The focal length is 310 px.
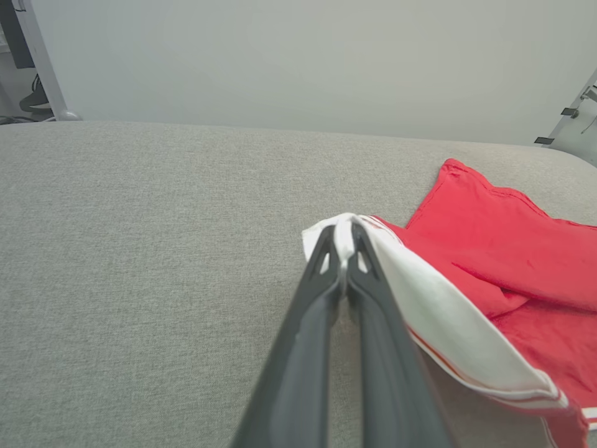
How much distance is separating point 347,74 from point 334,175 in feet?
1.198

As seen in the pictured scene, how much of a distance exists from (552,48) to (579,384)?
73.7cm

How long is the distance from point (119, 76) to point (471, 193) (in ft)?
2.135

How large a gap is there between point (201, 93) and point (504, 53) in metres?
0.657

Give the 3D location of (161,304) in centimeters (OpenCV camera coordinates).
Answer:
(-9.8, 5.8, 23.1)

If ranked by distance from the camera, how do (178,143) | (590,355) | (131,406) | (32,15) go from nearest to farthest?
(131,406) → (590,355) → (178,143) → (32,15)

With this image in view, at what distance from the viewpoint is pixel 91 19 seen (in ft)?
1.712

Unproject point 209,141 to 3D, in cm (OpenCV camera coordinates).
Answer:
(-11.2, -10.6, 39.7)

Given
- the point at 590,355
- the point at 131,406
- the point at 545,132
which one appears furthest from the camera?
the point at 545,132

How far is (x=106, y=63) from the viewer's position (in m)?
0.576

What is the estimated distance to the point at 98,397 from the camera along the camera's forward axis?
0.190 meters

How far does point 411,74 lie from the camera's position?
62.6cm

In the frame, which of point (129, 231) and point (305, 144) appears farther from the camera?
point (305, 144)

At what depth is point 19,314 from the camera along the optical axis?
0.714ft

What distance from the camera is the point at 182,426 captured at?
18.6 centimetres

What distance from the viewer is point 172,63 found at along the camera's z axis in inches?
22.94

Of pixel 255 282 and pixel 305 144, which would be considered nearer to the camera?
pixel 255 282

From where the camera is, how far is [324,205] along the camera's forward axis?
324 mm

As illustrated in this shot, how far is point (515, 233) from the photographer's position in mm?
316

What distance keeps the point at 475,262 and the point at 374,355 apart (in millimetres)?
246

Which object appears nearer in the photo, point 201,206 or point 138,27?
point 201,206

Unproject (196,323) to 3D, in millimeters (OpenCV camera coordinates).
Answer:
(-71, 70, 225)

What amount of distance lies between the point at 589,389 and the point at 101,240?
0.416m
